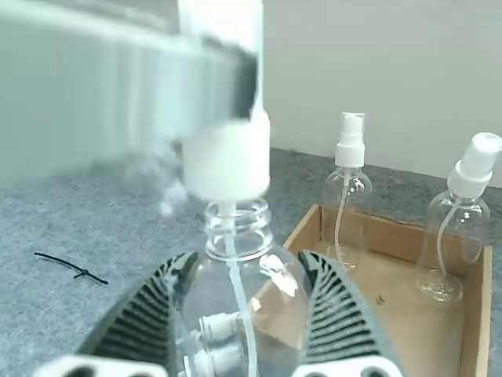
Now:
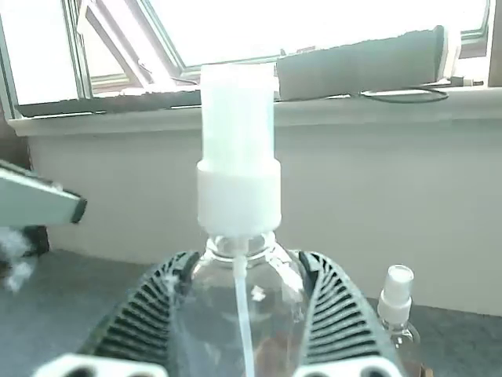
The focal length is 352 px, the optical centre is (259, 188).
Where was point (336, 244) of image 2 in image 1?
[395, 117]
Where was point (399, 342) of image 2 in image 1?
[466, 216]
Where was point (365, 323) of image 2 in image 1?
on the gripper
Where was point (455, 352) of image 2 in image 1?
out of view
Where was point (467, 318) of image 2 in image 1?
out of view
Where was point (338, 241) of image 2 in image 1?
[398, 114]
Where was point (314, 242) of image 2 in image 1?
[369, 114]
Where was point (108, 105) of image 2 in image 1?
out of view
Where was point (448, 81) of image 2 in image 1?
out of view
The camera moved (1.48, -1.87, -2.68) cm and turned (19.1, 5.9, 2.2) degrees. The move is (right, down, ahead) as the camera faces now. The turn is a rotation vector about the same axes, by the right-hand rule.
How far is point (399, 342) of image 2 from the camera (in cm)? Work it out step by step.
In image 1: (466, 216)
Lens distortion: small
Corrected for the turn = (466, 216) rotated by (-19.1, -5.9, -2.2) degrees = (437, 329)
Shift in x = 437 - 399 = 38 px
Pixels from centre = 437 - 259 = 178 px
Depth = (focal length * move right - pixels from centre * move ahead) / shift = (352 * 1.48 - 178 * (-2.68)) / 38 = (520.96 - (-477.04)) / 38 = 998 / 38 = 26.3 cm
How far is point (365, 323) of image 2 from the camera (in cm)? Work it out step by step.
In image 1: it moves with the camera, so can't triangulate
Depth by eye ≈ 8.7 cm
